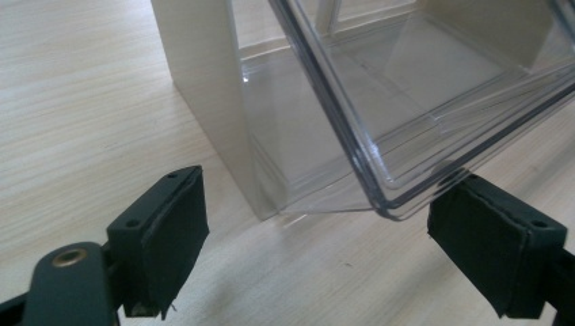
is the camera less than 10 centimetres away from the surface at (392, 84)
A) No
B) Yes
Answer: A
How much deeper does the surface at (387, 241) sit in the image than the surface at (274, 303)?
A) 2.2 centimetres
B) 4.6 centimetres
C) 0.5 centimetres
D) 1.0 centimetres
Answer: A
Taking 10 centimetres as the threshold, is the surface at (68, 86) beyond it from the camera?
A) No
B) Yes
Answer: B
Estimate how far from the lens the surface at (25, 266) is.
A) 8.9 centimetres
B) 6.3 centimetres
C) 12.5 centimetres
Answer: C
